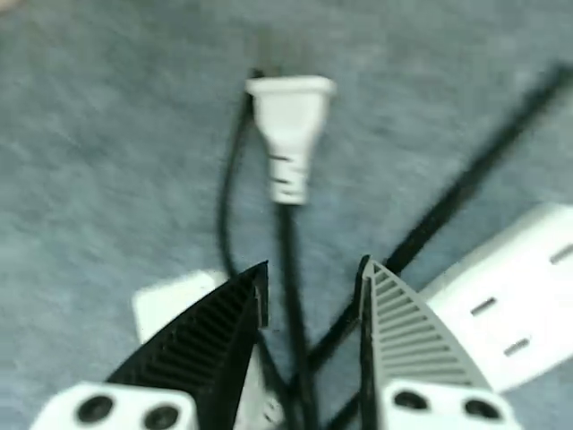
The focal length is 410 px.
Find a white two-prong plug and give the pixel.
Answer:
(288,125)

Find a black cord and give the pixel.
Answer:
(291, 313)

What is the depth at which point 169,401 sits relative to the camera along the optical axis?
0.073 metres

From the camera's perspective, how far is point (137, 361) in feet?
0.285

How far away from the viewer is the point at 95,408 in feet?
0.242

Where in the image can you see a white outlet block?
(510, 305)
